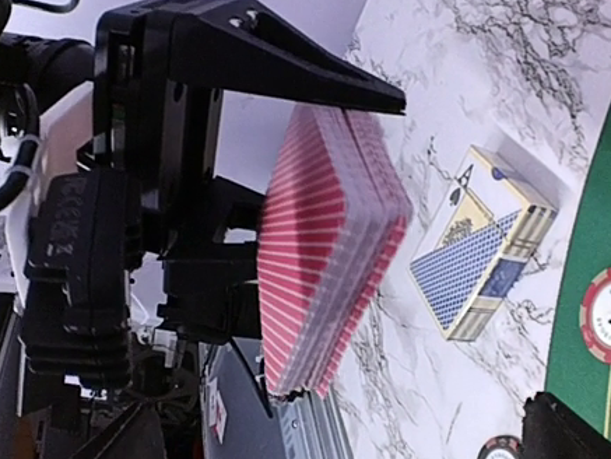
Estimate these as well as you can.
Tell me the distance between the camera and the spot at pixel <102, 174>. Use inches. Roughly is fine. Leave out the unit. 5
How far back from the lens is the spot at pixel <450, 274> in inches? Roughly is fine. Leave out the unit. 10
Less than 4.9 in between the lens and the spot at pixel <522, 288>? No
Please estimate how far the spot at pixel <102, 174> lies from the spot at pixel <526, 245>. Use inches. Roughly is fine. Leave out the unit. 8
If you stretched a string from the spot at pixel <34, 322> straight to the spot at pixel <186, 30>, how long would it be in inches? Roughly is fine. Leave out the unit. 4
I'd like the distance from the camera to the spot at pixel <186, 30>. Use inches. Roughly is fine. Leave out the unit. 5
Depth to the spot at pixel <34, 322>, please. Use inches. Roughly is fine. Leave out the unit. 3
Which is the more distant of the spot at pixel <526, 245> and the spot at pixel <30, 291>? spot at pixel <526, 245>
